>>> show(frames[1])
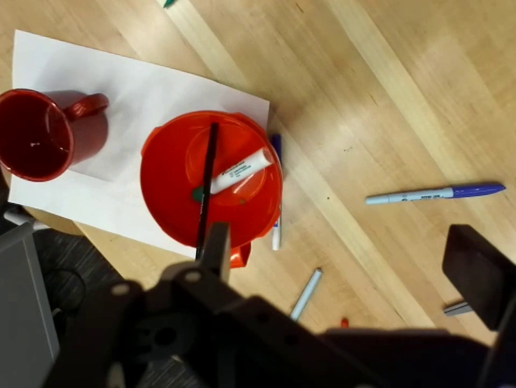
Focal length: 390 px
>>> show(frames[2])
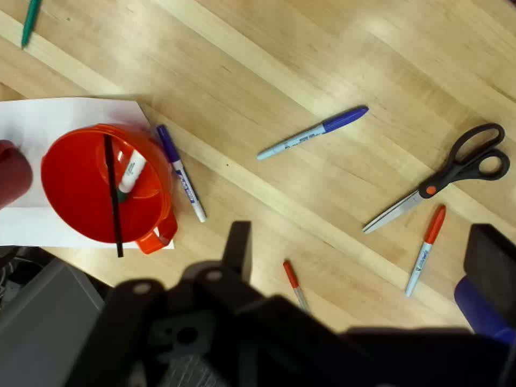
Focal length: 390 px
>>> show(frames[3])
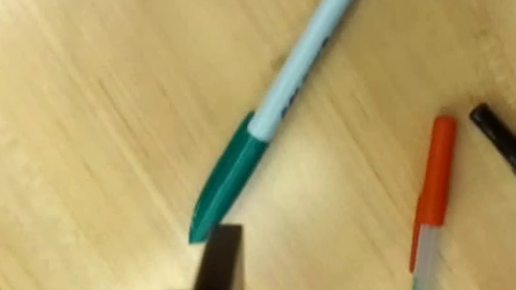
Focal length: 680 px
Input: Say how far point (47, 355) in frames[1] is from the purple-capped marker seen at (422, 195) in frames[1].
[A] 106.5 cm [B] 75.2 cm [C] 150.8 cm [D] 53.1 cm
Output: C
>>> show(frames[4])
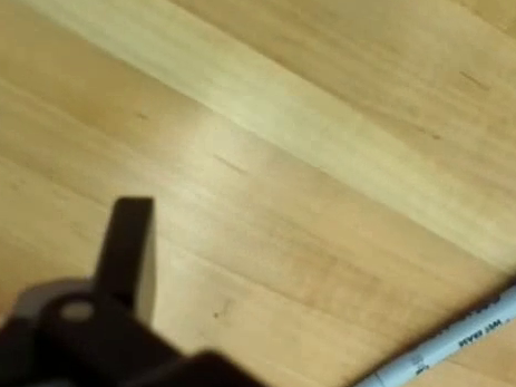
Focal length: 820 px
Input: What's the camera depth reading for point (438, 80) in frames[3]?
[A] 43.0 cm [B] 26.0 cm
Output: B
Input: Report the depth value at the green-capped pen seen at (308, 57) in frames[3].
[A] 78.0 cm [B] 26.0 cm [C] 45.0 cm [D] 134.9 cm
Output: B
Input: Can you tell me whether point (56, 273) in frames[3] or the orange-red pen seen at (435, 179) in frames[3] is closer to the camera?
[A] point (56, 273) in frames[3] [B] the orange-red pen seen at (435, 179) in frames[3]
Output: B
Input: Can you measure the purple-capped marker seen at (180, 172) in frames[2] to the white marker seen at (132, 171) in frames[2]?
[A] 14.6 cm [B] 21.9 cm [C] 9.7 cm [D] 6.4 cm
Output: D
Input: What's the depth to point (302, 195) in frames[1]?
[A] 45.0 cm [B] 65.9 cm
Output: A
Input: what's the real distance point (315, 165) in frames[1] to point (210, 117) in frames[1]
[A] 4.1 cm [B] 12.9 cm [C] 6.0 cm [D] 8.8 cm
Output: B
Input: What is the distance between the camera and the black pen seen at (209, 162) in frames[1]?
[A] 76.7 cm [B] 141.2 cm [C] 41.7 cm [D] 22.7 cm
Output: C
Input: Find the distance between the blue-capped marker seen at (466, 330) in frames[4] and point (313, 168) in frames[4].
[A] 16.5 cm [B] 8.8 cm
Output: B
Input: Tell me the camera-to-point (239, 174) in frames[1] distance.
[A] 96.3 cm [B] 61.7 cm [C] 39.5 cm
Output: C
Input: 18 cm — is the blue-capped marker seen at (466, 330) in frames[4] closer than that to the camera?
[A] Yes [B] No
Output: B
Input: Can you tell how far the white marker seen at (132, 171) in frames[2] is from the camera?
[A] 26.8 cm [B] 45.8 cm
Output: B
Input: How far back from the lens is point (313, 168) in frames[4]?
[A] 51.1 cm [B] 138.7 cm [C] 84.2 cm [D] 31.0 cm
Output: D
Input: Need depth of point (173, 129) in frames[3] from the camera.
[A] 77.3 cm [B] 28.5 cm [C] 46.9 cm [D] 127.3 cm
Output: B
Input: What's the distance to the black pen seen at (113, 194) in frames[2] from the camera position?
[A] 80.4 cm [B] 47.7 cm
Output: B
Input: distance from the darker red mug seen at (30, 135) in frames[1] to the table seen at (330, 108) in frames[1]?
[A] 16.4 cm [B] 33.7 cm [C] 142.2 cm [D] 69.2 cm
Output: B
